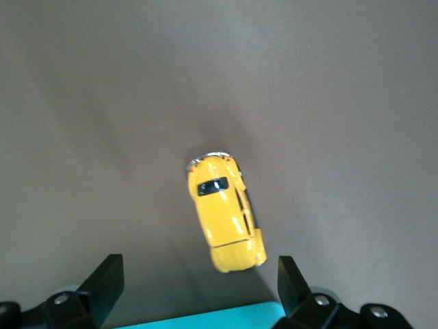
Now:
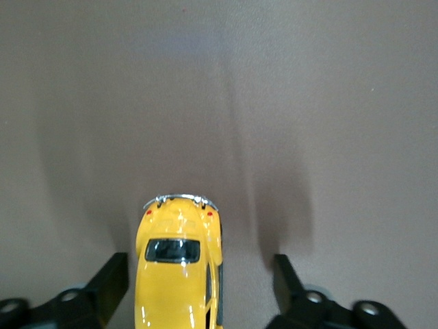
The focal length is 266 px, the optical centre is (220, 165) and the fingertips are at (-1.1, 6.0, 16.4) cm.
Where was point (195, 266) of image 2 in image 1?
[228, 191]
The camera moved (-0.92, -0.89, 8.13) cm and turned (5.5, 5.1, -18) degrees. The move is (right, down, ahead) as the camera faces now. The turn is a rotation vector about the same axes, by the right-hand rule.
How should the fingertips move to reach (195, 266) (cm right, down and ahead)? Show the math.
Match in image 1: (228, 191)
Lens distortion: small
Corrected for the turn = (228, 191) rotated by (-5.5, -5.1, 18) degrees = (192, 214)
Shift in y = 214 − 266 = -52 px
Pixels from centre = 214 − 165 = 49 px
Depth = (focal length × move down − pixels from centre × move ahead) / shift = (266 × (-0.89) − 49 × 8.13) / (-52) = (-236.74 − 398.37) / (-52) = -635.11 / (-52) = 12.2 cm
Right of the camera = (x − centre x) × depth / focal length = (195 − 220) × 12.2 / 266 = -1.1 cm
Down from the camera = (y − centre y) × depth / focal length = (266 − 165) × 12.2 / 266 = 4.6 cm
Offset = (right, down, depth) − fingertips = (-1.1, 4.6, 12.2) − (-1.1, 6.0, 16.4) = (0.0, -1.4, -4.2) cm
Between the fingers? maybe
